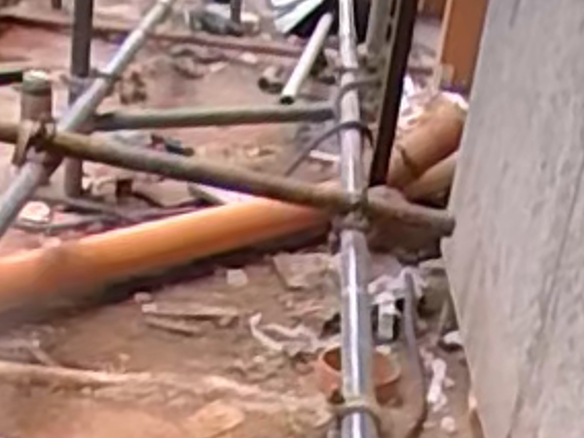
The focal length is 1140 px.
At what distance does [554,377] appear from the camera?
1.59 metres

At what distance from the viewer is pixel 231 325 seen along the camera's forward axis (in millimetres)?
2436

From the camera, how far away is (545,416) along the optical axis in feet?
5.27

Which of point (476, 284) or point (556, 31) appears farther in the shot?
point (476, 284)

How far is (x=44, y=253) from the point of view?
8.124 ft

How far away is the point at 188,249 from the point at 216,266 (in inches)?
4.47

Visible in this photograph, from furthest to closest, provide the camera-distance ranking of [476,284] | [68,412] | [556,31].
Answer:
[476,284]
[68,412]
[556,31]

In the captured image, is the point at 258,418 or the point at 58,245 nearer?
the point at 258,418

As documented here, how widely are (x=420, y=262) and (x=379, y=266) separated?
0.381 feet

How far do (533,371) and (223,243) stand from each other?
4.077 feet

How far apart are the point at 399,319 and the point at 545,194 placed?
765 mm

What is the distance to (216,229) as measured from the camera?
269.9 centimetres

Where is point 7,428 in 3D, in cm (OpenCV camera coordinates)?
(-48.3, 35.6, 190.8)

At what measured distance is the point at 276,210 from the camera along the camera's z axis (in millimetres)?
2590

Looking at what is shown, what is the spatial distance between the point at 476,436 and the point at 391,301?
50.7 cm

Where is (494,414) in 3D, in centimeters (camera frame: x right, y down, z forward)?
(34.1, 33.0, 192.5)

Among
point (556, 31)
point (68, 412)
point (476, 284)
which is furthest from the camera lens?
point (476, 284)

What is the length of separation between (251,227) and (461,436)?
2.521 feet

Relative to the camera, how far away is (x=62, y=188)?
2.84 metres

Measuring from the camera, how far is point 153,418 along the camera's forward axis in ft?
6.82

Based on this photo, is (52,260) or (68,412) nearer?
(68,412)

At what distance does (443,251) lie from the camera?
2.62 metres

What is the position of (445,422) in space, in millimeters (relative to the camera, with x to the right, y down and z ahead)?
(297, 395, 2211)
